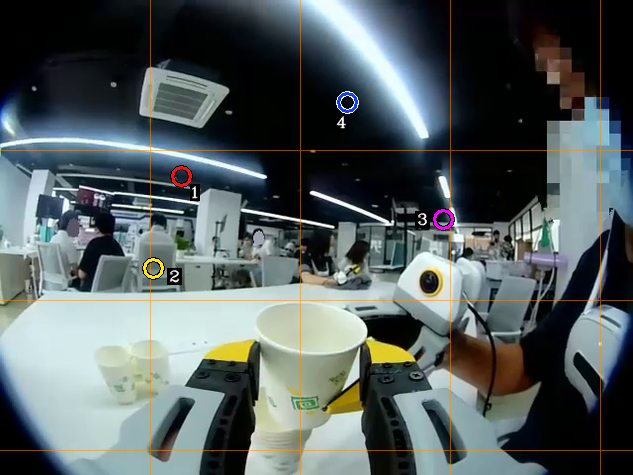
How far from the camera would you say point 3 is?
Roughly 4.91 m.
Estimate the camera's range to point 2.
That's 1.80 m.
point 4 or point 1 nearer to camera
That would be point 4.
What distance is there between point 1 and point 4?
My estimate is 4.46 m.
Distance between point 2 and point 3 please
That's roughly 6.24 m.
